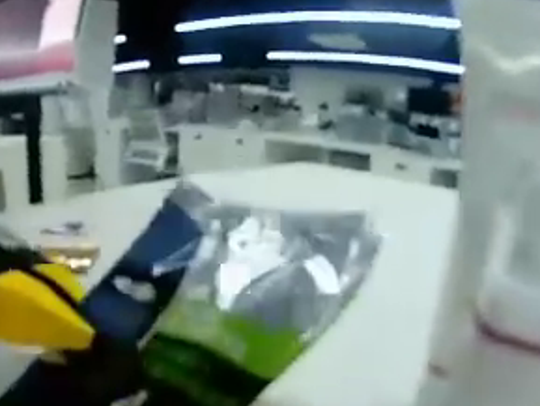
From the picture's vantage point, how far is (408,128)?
183.63 inches

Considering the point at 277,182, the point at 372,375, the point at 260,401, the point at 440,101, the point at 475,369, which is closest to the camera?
the point at 475,369

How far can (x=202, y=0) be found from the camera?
4.405 meters

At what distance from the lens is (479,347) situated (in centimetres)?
8.3

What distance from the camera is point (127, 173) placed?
3.603 m

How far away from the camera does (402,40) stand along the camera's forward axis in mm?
4451

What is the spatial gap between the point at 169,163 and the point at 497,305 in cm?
352.7

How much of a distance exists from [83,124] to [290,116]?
251.5cm

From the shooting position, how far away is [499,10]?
11.6 cm

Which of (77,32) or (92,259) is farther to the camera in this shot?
(77,32)

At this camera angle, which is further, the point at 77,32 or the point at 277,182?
the point at 277,182

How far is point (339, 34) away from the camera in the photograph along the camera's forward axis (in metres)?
4.609

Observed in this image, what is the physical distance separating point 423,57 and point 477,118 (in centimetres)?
504.0

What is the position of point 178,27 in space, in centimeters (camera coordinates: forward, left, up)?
(469.2, 111.6, 234.6)

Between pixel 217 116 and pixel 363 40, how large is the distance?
2.112 m

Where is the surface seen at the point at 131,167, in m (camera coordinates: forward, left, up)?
(3.587, 1.311, 0.364)

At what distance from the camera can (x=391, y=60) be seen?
4567mm

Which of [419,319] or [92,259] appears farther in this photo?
[92,259]

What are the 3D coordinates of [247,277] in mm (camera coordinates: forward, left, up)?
(139, 8, -27)

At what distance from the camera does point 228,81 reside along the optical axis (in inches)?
192.84

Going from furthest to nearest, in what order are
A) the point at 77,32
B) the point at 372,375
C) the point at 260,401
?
the point at 77,32 > the point at 372,375 > the point at 260,401

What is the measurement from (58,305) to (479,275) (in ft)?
0.539

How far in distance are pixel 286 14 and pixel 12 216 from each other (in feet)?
15.362
